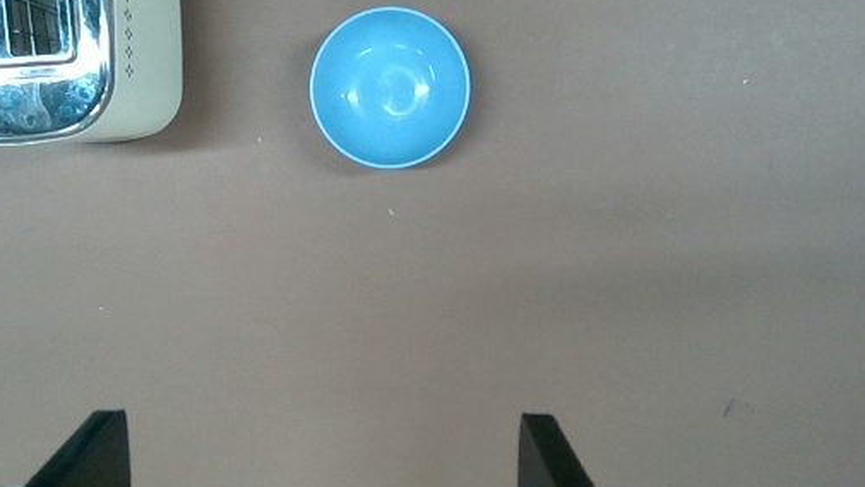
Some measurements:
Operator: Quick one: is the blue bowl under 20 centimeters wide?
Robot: yes
